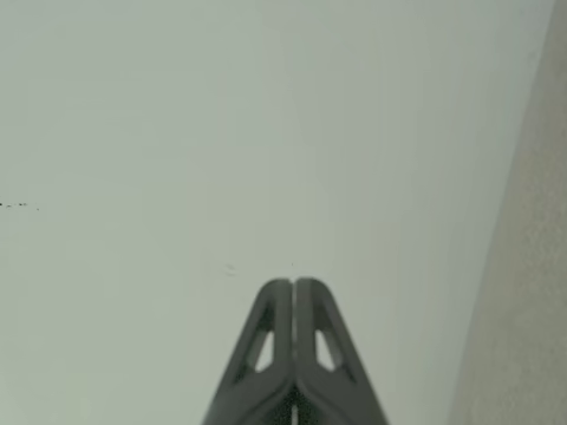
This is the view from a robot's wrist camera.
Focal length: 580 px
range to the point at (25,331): 683mm
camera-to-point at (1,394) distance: 728mm
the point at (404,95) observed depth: 577mm
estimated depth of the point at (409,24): 546mm
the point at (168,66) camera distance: 572mm
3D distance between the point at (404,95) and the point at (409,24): 66mm
